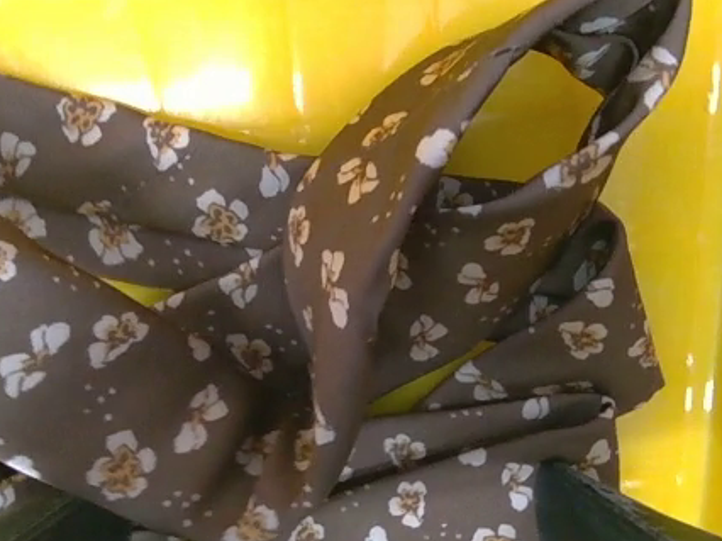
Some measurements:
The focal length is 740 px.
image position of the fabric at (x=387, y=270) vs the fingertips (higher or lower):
higher
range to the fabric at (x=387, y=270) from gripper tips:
60 mm
